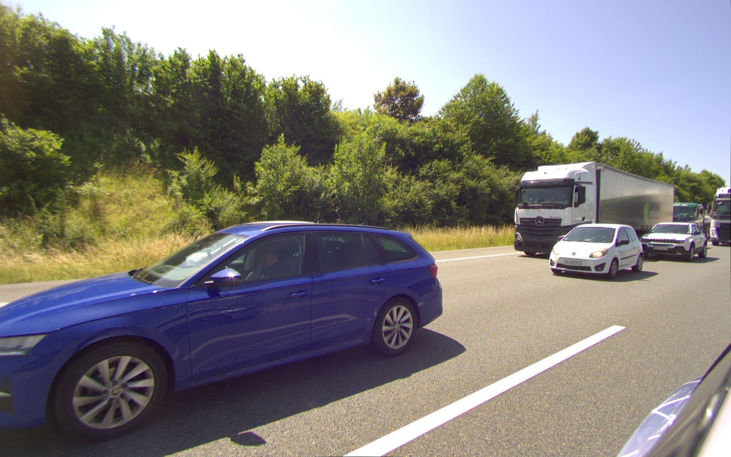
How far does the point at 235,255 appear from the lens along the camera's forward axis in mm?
3268

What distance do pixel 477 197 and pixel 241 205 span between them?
713 inches

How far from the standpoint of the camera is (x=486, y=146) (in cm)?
3551

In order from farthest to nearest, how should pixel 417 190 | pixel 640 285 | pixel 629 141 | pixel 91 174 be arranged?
pixel 629 141
pixel 417 190
pixel 91 174
pixel 640 285

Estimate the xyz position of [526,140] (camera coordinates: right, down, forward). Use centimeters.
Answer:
(1559, -758, 3555)

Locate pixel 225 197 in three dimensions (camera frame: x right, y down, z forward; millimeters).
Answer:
(-6337, -1218, 17717)

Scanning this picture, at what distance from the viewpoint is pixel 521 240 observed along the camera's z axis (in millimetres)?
16409

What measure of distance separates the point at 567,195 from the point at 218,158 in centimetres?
1835

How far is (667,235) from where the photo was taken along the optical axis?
15397mm

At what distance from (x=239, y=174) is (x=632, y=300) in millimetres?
19678

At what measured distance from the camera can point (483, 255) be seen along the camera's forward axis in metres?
16.2

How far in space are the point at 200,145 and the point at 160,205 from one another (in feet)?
20.7

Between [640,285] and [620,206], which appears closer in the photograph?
[640,285]

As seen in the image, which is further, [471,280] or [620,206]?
[620,206]

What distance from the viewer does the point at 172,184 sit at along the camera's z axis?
58.9 ft

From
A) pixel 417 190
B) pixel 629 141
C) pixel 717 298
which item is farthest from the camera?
pixel 629 141

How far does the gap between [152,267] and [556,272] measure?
10.6m

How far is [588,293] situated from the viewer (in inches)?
314

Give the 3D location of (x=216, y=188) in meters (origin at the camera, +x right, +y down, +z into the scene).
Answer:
(-7.89, -1.86, 20.75)

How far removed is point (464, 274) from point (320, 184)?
12745 mm

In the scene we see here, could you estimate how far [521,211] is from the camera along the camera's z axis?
53.9 ft

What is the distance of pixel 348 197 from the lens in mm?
20452

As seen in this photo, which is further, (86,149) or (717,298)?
(86,149)
